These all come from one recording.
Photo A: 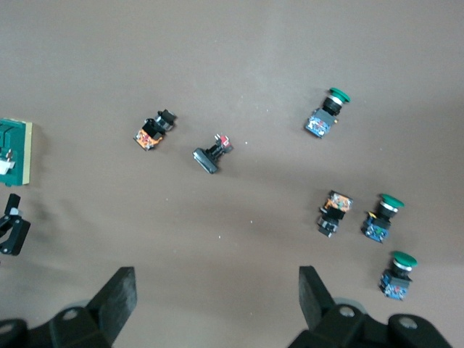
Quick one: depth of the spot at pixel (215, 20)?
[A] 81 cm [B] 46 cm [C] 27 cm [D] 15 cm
B
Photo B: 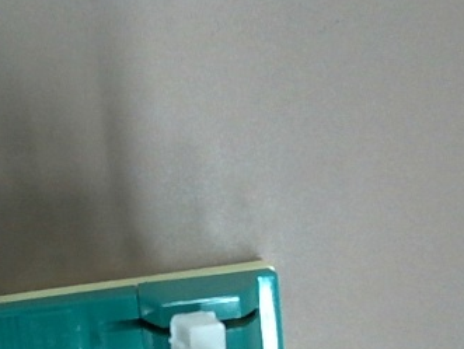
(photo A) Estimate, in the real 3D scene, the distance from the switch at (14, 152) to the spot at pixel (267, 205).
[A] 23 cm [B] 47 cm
B
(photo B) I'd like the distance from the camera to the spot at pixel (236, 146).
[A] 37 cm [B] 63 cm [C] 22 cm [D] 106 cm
C
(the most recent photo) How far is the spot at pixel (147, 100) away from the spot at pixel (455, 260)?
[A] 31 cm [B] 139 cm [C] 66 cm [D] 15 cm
D
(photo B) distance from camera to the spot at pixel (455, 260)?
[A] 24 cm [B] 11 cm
A
